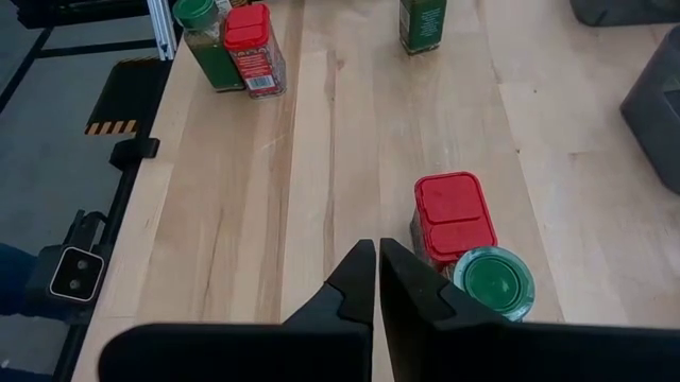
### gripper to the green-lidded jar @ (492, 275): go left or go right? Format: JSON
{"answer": "right"}

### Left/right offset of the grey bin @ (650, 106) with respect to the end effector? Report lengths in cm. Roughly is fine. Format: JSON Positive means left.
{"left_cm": -27}

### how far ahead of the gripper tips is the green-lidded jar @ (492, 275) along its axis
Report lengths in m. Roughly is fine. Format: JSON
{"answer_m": 0.07}

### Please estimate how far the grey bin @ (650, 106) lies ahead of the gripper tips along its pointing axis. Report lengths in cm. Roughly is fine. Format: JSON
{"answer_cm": 23}

